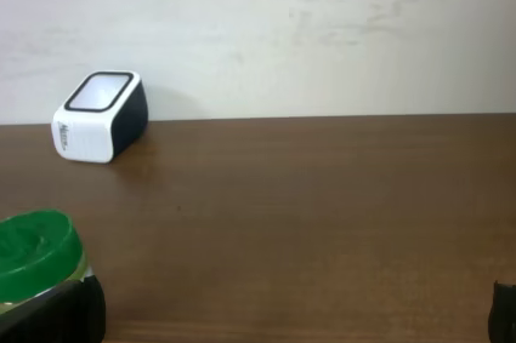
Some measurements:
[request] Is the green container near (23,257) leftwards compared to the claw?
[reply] yes
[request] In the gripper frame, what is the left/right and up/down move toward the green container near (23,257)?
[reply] 16.3 cm to the left, 8.4 cm down
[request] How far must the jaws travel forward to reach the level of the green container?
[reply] 12.3 cm
